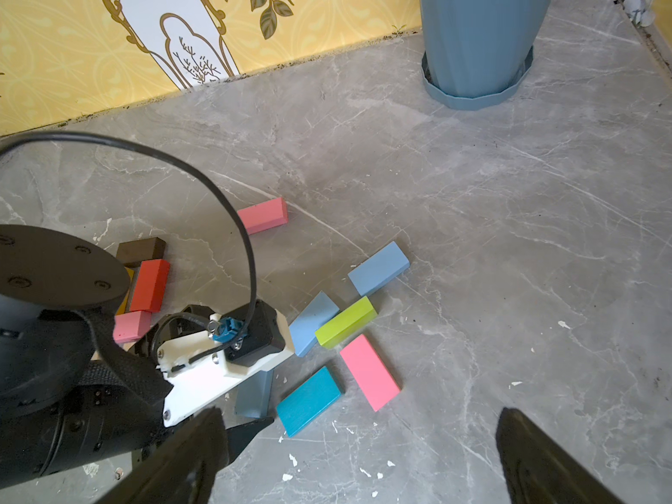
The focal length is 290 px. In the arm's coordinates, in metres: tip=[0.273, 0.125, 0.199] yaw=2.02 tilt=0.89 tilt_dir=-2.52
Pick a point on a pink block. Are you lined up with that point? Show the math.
Pink block: at (369, 371)
Going straight down, the gripper lands at: (398, 405)
Gap right in the image: about -0.024 m
Gap up in the image: about 0.027 m
Image right, in the arm's axes = (cos(yaw), sin(yaw)) = (cos(2.02), sin(2.02)) = (-0.434, 0.901)
Image up, in the arm's axes = (-sin(yaw), cos(yaw)) = (-0.901, -0.434)
Move = gap right * image right + gap up * image up = -0.024 * (-0.434, 0.901) + 0.027 * (-0.901, -0.434) = (-0.014, -0.033) m
Goal = tip + move = (0.273, 0.125) + (-0.014, -0.033) = (0.259, 0.092) m
Length of the move = sqrt((-0.014)^2 + (-0.033)^2) = 0.036 m
Lined up (within 0.02 m)? 0.036 >= 0.02, so no
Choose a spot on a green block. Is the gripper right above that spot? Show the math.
Green block: at (360, 312)
Going straight down, the gripper lands at: (398, 405)
Gap right in the image: about -0.028 m
Gap up in the image: about 0.075 m
Image right, in the arm's axes = (cos(yaw), sin(yaw)) = (cos(2.02), sin(2.02)) = (-0.434, 0.901)
Image up, in the arm's axes = (-sin(yaw), cos(yaw)) = (-0.901, -0.434)
Move = gap right * image right + gap up * image up = -0.028 * (-0.434, 0.901) + 0.075 * (-0.901, -0.434) = (-0.055, -0.058) m
Goal = tip + move = (0.273, 0.125) + (-0.055, -0.058) = (0.218, 0.067) m
Length of the move = sqrt((-0.055)^2 + (-0.058)^2) = 0.080 m
Lined up (within 0.02 m)? 0.080 >= 0.02, so no
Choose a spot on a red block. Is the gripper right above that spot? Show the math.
Red block: at (149, 290)
Going straight down, the gripper lands at: (398, 405)
Gap right in the image: about -0.286 m
Gap up in the image: about 0.112 m
Image right, in the arm's axes = (cos(yaw), sin(yaw)) = (cos(2.02), sin(2.02)) = (-0.434, 0.901)
Image up, in the arm's axes = (-sin(yaw), cos(yaw)) = (-0.901, -0.434)
Move = gap right * image right + gap up * image up = -0.286 * (-0.434, 0.901) + 0.112 * (-0.901, -0.434) = (0.023, -0.306) m
Goal = tip + move = (0.273, 0.125) + (0.023, -0.306) = (0.296, -0.181) m
Length of the move = sqrt(0.023^2 + (-0.306)^2) = 0.307 m
Lined up (within 0.02 m)? 0.307 >= 0.02, so no
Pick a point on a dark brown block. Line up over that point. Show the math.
Dark brown block: at (137, 251)
Going straight down, the gripper lands at: (398, 405)
Gap right in the image: about -0.322 m
Gap up in the image: about 0.164 m
Image right, in the arm's axes = (cos(yaw), sin(yaw)) = (cos(2.02), sin(2.02)) = (-0.434, 0.901)
Image up, in the arm's axes = (-sin(yaw), cos(yaw)) = (-0.901, -0.434)
Move = gap right * image right + gap up * image up = -0.322 * (-0.434, 0.901) + 0.164 * (-0.901, -0.434) = (-0.008, -0.361) m
Goal = tip + move = (0.273, 0.125) + (-0.008, -0.361) = (0.265, -0.236) m
Length of the move = sqrt((-0.008)^2 + (-0.361)^2) = 0.361 m
Already lined up (within 0.02 m)? 0.361 >= 0.02, so no
